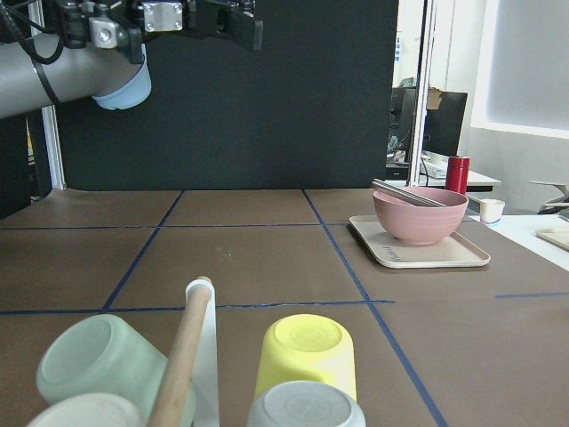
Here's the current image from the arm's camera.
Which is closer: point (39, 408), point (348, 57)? The closer one is point (39, 408).
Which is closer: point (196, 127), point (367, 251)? The closer one is point (367, 251).
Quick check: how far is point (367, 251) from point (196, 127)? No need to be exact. It comes to 0.7m.
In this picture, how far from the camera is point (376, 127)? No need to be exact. Looks like 1.4m.
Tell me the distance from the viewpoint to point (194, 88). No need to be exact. It's about 1.3m away.
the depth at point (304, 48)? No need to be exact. I'd estimate 1.3m.
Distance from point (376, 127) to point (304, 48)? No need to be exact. About 0.3m, straight-line.
